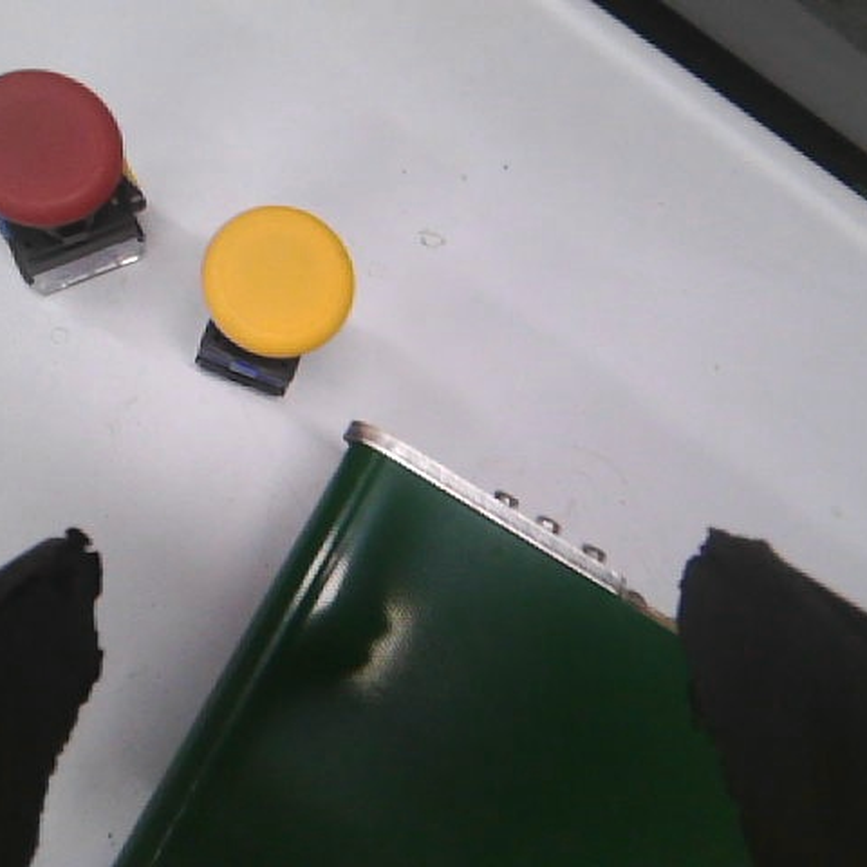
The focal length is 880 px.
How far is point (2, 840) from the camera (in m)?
0.088
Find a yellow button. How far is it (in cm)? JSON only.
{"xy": [279, 270], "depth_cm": 22.0}
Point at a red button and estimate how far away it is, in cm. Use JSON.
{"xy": [38, 149], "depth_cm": 21.1}
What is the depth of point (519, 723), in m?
0.223
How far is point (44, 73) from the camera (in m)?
0.215
